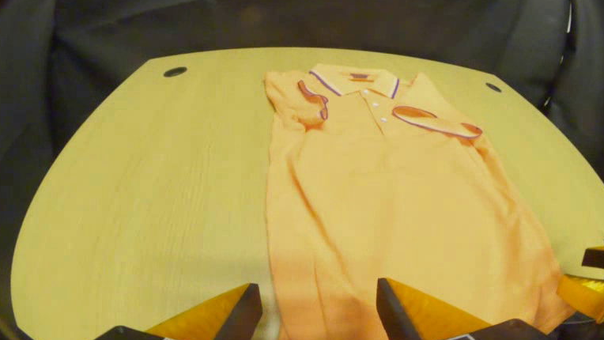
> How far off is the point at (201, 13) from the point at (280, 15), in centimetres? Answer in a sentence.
The vector from the point at (280, 15) to the point at (201, 13) has a length of 22.9 centimetres.
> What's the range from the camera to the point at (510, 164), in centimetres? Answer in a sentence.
The range from the camera to the point at (510, 164) is 31.7 centimetres.
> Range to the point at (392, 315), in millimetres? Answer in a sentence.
From the viewpoint of this photo, the point at (392, 315) is 99 millimetres away.
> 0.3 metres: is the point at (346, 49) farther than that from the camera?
Yep
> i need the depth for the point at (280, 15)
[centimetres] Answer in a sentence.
From where the picture was taken, the point at (280, 15) is about 57.9 centimetres away.
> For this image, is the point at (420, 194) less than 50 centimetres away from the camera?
Yep
